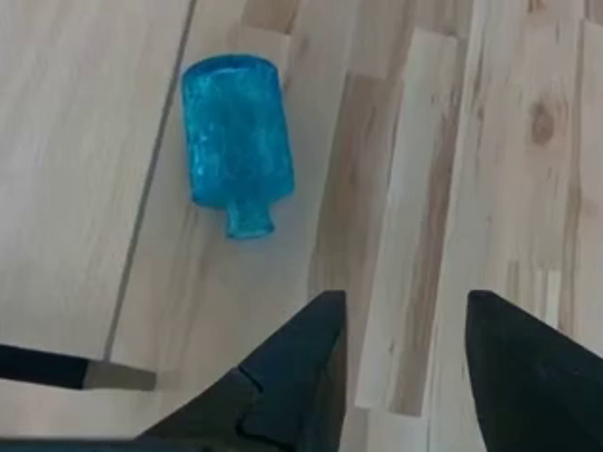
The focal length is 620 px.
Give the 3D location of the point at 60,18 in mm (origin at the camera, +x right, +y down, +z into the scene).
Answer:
(-108, -94, 286)

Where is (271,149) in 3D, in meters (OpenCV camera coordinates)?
(-0.017, -0.047, 0.384)

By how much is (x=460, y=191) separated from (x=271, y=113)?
14.7cm

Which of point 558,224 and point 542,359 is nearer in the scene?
point 542,359

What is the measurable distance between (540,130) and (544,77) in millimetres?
46

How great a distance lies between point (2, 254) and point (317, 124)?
238 mm

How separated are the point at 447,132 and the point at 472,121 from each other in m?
0.022

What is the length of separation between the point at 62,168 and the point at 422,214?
0.245 meters

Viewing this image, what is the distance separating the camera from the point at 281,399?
68 millimetres

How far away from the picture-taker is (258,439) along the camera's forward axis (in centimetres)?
6.0

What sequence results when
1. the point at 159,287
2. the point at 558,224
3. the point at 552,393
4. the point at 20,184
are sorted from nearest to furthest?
the point at 552,393, the point at 20,184, the point at 159,287, the point at 558,224

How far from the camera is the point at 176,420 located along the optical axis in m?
0.066

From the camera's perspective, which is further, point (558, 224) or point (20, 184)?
point (558, 224)

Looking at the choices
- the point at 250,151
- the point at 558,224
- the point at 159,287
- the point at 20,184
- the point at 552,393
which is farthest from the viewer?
the point at 558,224

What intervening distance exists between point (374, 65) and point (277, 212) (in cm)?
13.4

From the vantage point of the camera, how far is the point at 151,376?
0.393m

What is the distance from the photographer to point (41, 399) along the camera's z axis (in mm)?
386

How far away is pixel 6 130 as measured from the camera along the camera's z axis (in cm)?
27.2

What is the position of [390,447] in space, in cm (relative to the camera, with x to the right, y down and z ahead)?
(5.7, 14.0, 39.1)

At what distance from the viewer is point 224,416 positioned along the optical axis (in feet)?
0.213

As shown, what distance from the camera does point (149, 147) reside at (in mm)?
274

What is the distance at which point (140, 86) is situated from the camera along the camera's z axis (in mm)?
281

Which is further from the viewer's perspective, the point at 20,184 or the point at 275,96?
the point at 275,96
